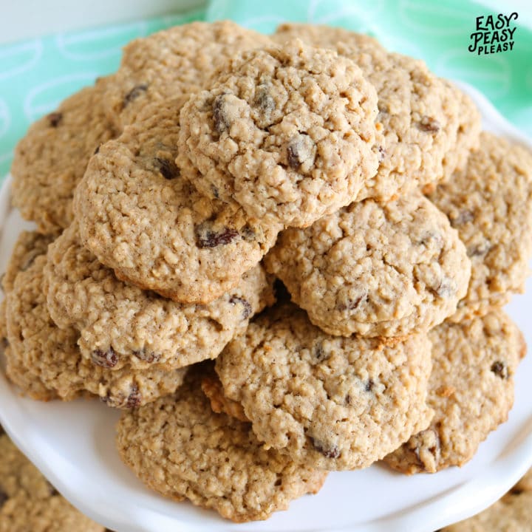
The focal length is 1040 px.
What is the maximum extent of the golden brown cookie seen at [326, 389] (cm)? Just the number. 6.6
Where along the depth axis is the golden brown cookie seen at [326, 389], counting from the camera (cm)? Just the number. 30.9
